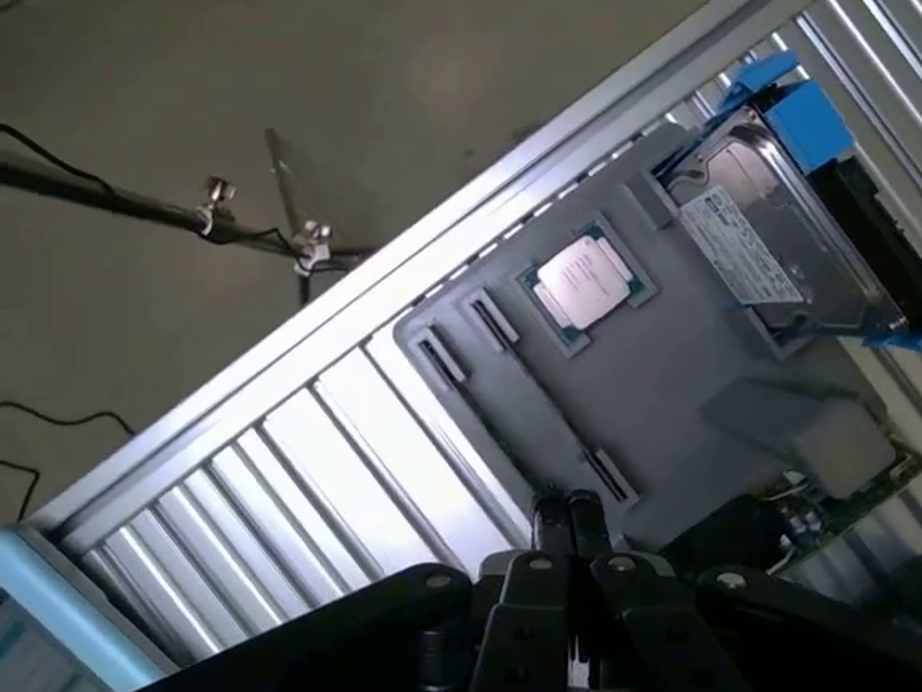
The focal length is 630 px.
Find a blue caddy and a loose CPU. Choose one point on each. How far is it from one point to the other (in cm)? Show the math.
Blue caddy: pixel (783, 239), depth ~ 24.7 cm
Loose CPU: pixel (583, 284), depth ~ 34.8 cm
Offset in the image plane ~ 6.8 cm
Depth offset = 34.8 - 24.7 = 10.1 cm
Straight-line distance = sqrt(offset in the image plane**2 + depth offset**2) = sqrt(6.8**2 + 10.1**2) = 12.2 cm
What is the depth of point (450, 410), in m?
0.362
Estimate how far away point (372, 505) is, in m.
0.368
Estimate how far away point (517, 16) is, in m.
1.238
